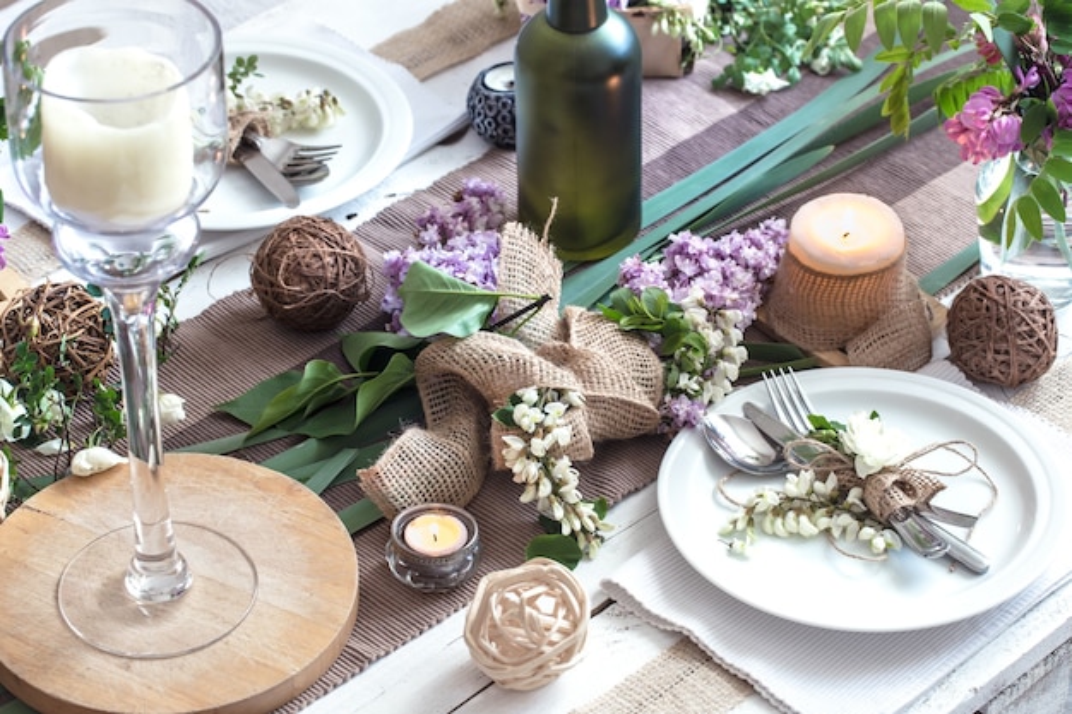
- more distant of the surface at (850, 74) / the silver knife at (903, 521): The surface at (850, 74)
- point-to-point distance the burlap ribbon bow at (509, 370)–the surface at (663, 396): 11 centimetres
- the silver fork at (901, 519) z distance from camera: 154 centimetres
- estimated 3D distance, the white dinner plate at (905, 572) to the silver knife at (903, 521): 3 centimetres
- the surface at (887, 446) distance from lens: 154 centimetres
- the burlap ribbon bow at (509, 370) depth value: 160 centimetres
